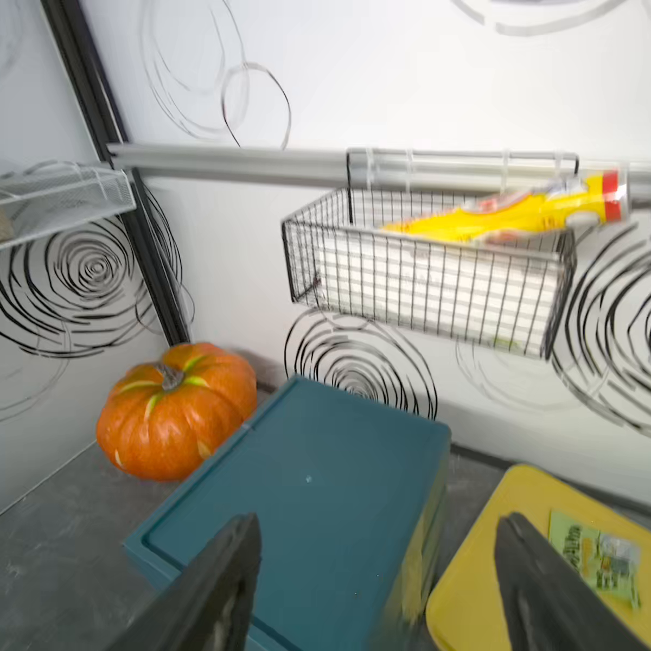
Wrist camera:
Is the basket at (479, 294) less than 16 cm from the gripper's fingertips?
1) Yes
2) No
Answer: 2)
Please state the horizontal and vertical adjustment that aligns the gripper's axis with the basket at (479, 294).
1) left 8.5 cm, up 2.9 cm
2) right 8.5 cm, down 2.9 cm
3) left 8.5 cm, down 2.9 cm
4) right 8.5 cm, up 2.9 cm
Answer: 2)
